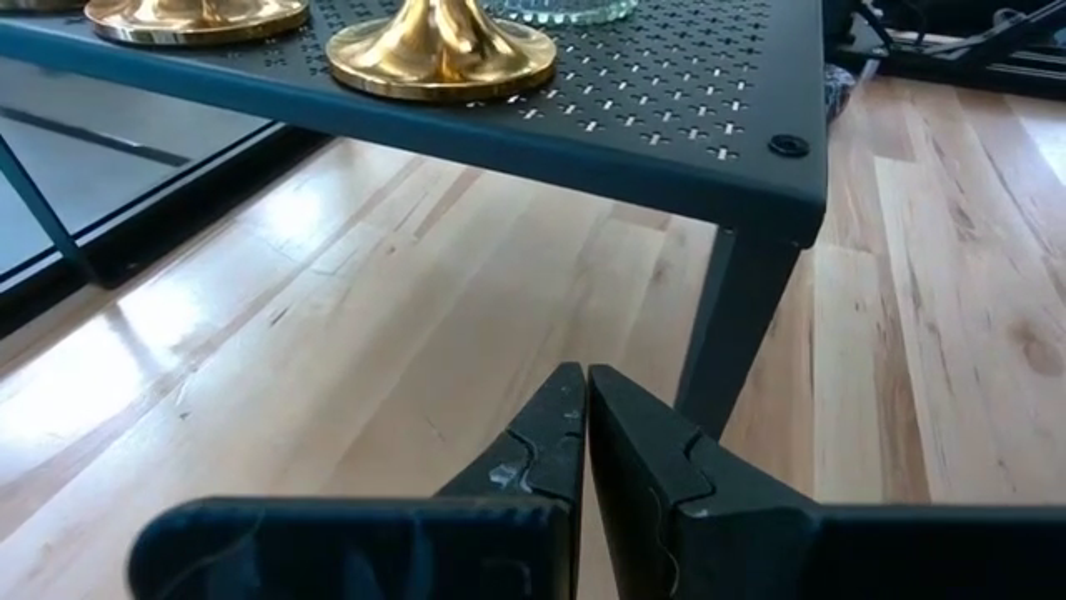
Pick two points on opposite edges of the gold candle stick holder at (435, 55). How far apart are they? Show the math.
True size ≈ 6.3 cm
Edge pixels: (327, 50), (555, 50)
Size in pixels = 555 − 327 = 228 px
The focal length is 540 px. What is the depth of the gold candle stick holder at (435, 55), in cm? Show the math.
Distance from the camera = focal length × true size / size in pixels = 540 × 6.3 / 228 = 14.9 cm
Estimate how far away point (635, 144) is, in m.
0.125
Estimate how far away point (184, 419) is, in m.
0.220
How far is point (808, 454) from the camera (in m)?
0.220
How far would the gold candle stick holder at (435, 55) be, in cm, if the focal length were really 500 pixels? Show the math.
Distance from the camera = focal length × true size / size in pixels = 500 × 6.3 / 228 = 13.8 cm
